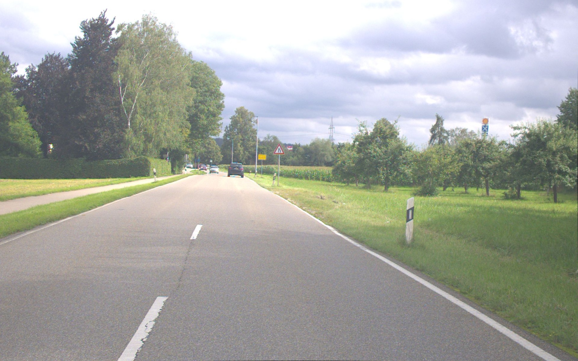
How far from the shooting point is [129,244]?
58.0 ft

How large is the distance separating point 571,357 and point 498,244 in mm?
12957

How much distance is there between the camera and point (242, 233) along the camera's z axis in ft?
68.4

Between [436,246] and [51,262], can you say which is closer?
[51,262]

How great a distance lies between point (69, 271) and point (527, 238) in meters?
10.6

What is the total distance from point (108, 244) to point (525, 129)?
62.9m

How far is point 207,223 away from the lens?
23.1 m

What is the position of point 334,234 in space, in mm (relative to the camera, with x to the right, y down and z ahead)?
(1004, 1226, 21900)

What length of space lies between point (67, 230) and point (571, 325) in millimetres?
13008

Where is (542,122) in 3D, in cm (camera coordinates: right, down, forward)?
(1881, -398, 7581)

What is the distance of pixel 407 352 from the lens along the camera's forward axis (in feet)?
27.3

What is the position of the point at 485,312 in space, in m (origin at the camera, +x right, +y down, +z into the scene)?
(2.04, 1.38, 10.59)

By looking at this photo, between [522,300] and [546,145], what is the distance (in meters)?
67.0

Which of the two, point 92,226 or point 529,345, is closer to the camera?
point 529,345

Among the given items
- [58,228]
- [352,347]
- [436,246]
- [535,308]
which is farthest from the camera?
[58,228]

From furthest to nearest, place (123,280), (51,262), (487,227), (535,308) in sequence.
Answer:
(487,227) → (51,262) → (123,280) → (535,308)

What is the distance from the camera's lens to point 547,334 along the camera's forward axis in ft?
30.0

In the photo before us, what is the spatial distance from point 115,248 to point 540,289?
7.44 meters

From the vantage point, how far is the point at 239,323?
9.64 m

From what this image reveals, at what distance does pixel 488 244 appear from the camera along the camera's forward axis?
20908 millimetres

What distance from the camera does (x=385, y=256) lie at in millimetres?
16808

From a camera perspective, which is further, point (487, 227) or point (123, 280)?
point (487, 227)

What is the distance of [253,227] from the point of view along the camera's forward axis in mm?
22778
